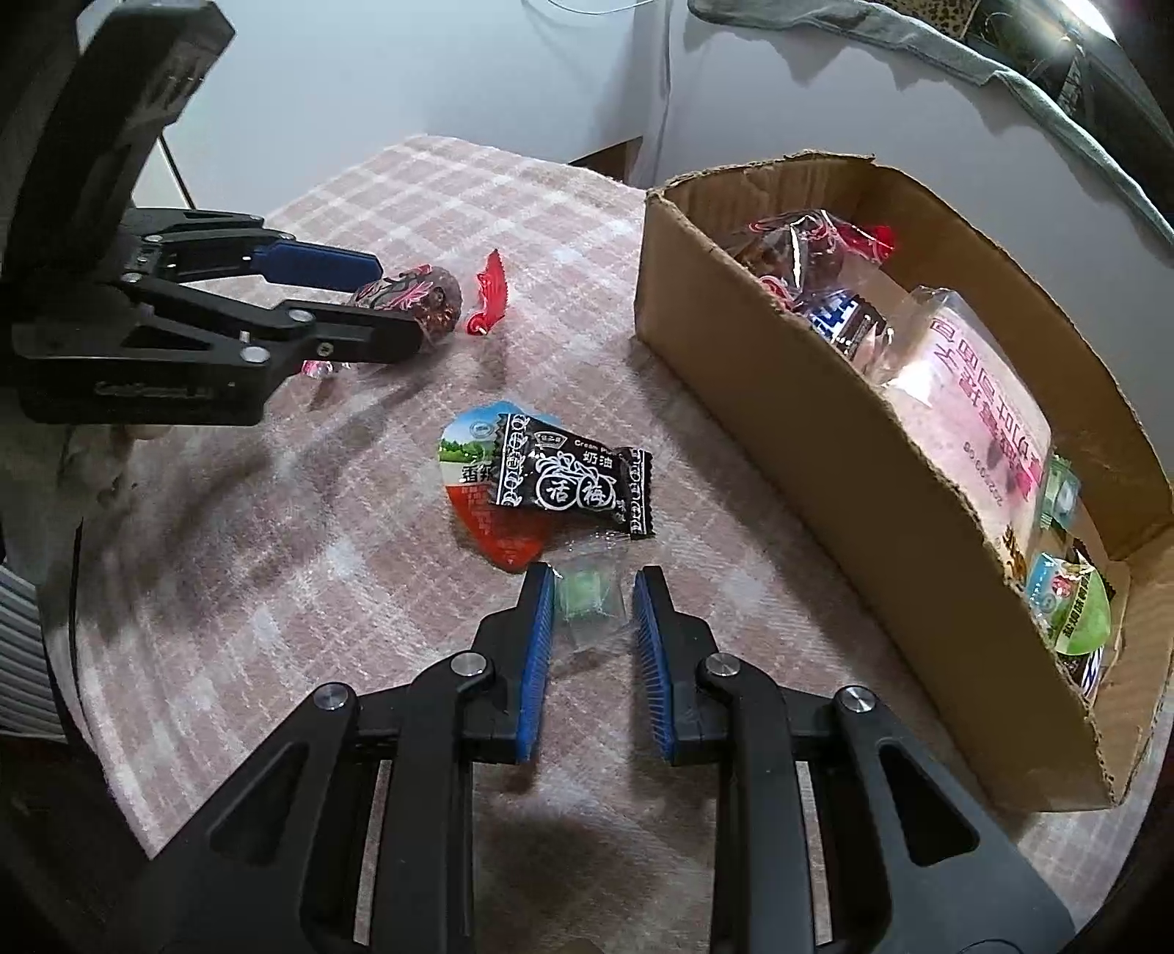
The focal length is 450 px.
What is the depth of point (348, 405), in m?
0.158
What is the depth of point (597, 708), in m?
0.109
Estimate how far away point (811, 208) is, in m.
0.170
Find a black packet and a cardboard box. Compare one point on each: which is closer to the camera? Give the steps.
Black packet: pixel (544, 465), depth ≈ 12.3 cm
Cardboard box: pixel (919, 558), depth ≈ 8.7 cm
Depths: 8.7 < 12.3
Answer: cardboard box
